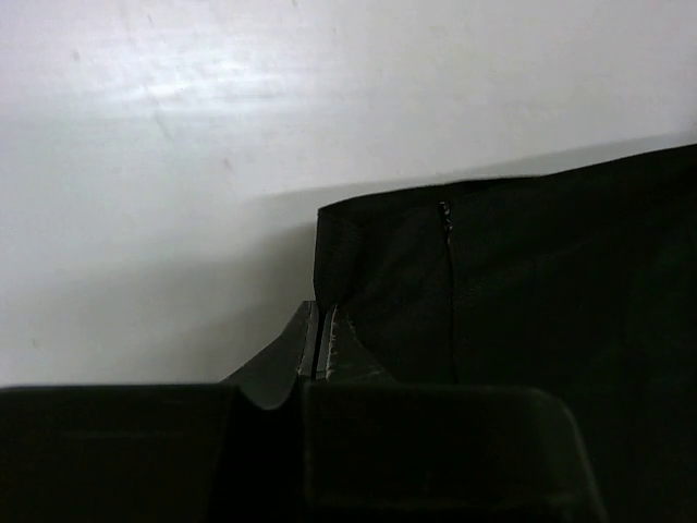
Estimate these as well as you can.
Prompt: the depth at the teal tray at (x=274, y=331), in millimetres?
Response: I can't spot any teal tray.

Prompt: Find the clothing. Give the pixel, then the depth in millimetres.
Response: (x=523, y=294), 253 mm

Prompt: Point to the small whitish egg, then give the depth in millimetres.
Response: I can't see the small whitish egg here.

